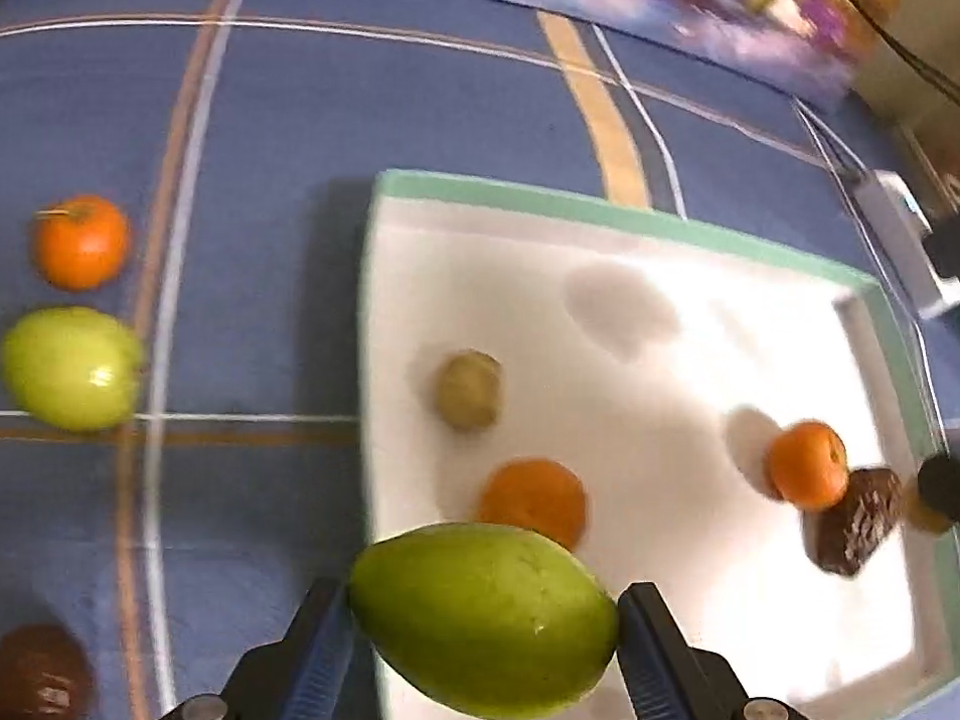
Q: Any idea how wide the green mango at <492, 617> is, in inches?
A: 2 in.
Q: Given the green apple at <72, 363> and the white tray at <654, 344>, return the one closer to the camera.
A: The green apple.
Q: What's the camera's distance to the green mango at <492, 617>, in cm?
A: 11 cm.
